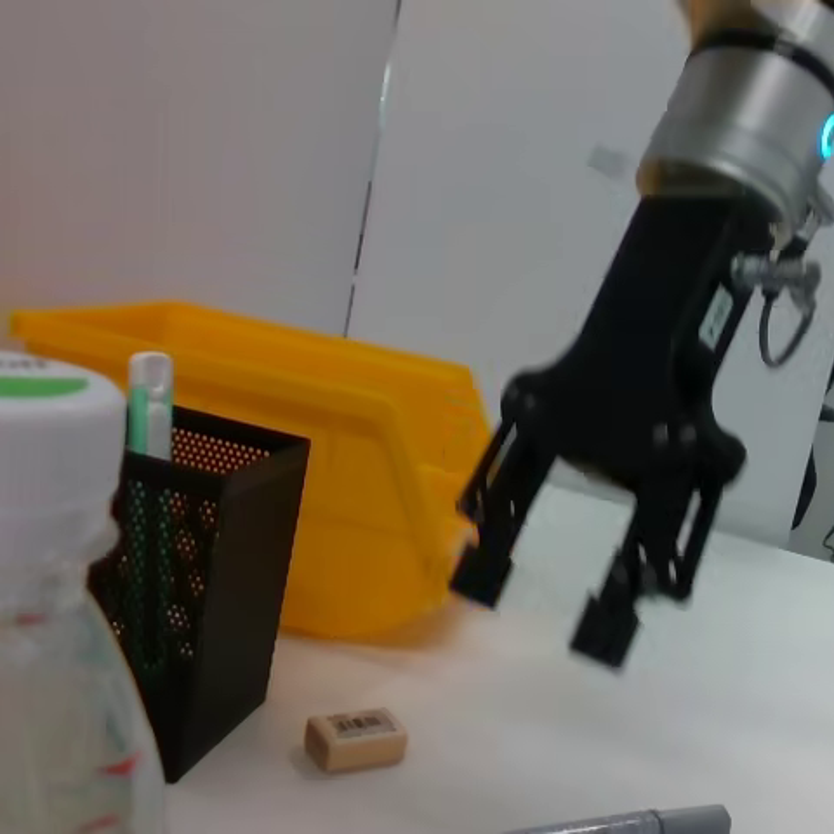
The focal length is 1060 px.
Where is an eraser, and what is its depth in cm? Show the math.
Position in the image: (357, 737)
Edges: (304, 747), (407, 735)
Apparent size = √((407 − 304)² + (747 − 735)²) = 104 px
Actual size ≈ 3.8 cm
Depth = focal length × actual size / apparent size = 1060 × 3.8 / 104 = 38.7 cm
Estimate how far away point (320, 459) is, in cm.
46.5
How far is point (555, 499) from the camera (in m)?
0.809
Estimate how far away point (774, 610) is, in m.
0.654
